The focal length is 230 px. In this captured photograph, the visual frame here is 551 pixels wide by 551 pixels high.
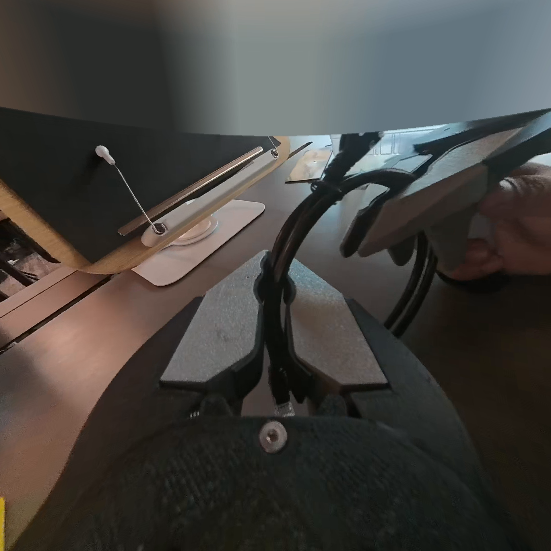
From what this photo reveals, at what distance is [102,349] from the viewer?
256mm

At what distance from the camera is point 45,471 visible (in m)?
0.176

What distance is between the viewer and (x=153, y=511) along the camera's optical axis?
4.0 cm

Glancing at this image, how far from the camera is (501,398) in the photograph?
138 mm

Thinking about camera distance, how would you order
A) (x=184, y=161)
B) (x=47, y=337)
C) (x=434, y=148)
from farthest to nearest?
(x=47, y=337), (x=184, y=161), (x=434, y=148)

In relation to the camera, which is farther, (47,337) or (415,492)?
(47,337)

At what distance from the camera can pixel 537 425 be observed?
4.95 inches

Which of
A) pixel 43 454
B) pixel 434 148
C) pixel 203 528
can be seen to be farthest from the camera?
pixel 43 454

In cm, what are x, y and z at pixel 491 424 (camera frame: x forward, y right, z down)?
(13.1, 12.2, 8.4)

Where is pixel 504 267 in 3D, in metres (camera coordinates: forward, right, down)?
(0.173, 0.171, -0.006)

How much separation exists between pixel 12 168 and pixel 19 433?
0.747 ft

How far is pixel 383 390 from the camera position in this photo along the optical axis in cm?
6.3

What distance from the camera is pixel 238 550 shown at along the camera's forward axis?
37 mm

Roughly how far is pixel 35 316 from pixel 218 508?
46.2cm

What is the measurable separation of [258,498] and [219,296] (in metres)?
0.066

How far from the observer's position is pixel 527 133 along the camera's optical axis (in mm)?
106

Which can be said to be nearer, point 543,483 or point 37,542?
point 37,542

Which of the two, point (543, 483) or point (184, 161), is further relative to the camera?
point (184, 161)

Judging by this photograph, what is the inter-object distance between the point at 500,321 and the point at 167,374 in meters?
0.222

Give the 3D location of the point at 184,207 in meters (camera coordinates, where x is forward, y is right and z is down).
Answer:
(0.239, -0.094, -0.070)

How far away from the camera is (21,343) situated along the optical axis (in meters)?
0.301

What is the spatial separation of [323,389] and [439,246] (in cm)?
10.5

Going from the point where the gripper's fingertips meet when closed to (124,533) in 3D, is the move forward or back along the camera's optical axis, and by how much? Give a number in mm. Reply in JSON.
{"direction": "back", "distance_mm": 115}

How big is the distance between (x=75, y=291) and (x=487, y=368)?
0.504 metres

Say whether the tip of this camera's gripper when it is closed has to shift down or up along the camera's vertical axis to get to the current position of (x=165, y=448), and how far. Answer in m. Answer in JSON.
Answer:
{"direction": "down", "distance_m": 0.050}

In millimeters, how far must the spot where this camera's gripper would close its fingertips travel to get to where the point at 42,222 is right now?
199

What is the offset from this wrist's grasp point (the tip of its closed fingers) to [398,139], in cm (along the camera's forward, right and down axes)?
(17.9, 17.7, -18.1)
